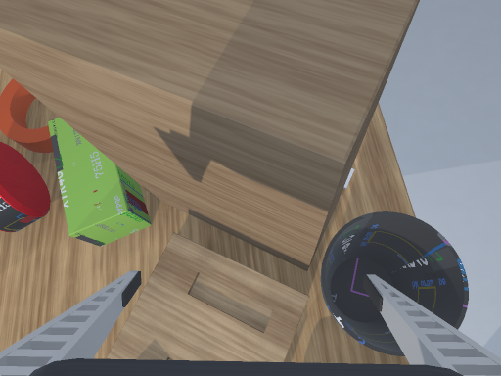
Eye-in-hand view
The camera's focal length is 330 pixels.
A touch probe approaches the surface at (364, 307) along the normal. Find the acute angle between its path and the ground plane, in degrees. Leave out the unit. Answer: 90
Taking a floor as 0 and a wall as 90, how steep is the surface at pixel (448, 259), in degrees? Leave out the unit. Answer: 88
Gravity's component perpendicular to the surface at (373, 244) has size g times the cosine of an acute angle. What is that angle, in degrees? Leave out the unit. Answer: 80
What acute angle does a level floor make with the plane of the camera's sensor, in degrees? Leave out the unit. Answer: 21
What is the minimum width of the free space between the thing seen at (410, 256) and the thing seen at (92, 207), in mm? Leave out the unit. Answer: 165
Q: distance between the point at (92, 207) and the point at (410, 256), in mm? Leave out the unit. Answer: 257
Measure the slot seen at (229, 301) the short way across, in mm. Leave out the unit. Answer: 17
